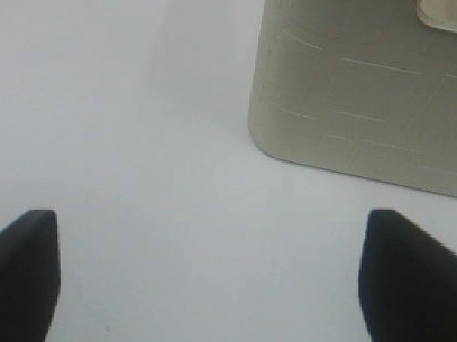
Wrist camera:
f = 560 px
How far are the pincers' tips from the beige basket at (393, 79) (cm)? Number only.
23.7
